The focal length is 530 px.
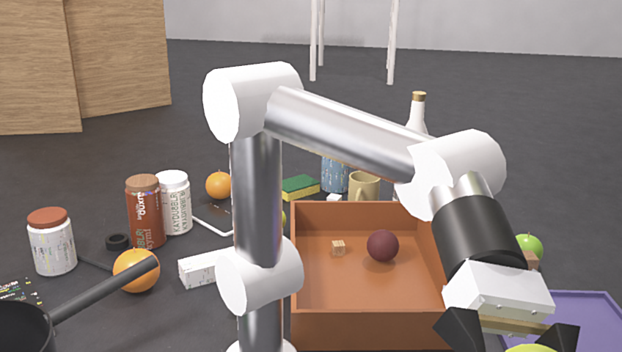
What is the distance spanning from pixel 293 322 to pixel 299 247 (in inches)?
12.68

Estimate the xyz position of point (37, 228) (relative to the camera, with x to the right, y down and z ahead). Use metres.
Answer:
(-0.508, 0.097, 0.986)

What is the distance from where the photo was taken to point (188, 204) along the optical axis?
1.182 meters

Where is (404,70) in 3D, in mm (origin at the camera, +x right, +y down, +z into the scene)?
(508, -572, 2888)

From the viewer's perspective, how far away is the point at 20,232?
1185 mm

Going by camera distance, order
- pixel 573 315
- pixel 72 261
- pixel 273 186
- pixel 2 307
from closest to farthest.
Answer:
pixel 273 186, pixel 2 307, pixel 573 315, pixel 72 261

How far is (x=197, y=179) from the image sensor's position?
4.851ft

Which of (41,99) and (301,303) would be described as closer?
(301,303)

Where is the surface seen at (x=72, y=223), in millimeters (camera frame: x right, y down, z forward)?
(-553, 110, 1230)

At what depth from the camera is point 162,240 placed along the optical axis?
113.7 cm

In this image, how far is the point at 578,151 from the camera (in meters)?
1.756

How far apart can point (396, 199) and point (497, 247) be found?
0.823m

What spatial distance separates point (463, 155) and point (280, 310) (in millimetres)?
346

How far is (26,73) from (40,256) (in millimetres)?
951

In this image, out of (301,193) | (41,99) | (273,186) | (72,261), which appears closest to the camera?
(273,186)

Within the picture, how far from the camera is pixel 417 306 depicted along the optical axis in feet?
3.166

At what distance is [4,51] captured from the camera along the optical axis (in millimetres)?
1680

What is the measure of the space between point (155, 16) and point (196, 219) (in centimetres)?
108.8

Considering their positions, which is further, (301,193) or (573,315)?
(301,193)

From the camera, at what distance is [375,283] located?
1.028 metres

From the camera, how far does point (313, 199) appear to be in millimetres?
1377

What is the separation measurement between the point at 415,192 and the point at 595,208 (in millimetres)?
996
